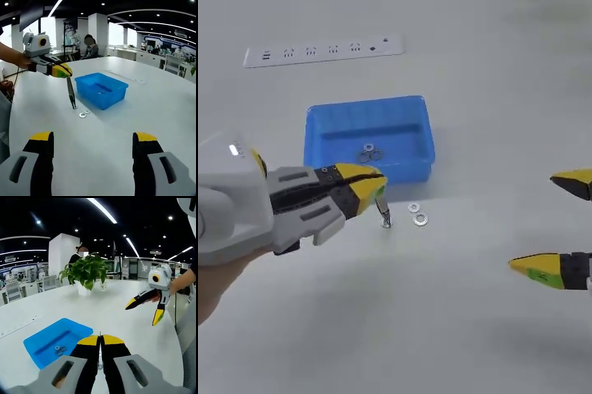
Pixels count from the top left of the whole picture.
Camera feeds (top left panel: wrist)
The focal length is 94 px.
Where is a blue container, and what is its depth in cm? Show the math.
Pixel: (102, 89)
Endpoints: (75, 81), (122, 99)
Size in the image = sqrt((122 - 75)**2 + (99 - 81)**2) = 50 px
True size ~ 18.3 cm
Distance = focal length * true size / size in the image = 94 * 18.3 / 50 = 34.4 cm
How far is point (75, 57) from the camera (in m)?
2.561
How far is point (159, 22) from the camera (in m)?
2.910
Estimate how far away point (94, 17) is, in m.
3.448
